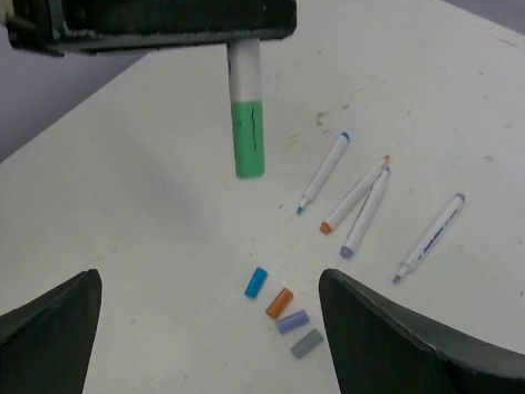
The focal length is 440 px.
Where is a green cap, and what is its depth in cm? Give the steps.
Pixel: (246, 115)
Edge pixels: (246, 102), (250, 178)
Span in pixels = √((250 − 246)² + (178 − 102)²) = 76 px
Actual span ≈ 2.9 cm
Distance from the camera = focal length × actual span ÷ span in pixels = 440 × 2.9 ÷ 76 = 16.8 cm
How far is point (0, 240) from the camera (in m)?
0.580
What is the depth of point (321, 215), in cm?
46.4
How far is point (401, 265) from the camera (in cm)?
41.1
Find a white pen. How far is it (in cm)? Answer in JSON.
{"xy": [418, 252], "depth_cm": 40.6}
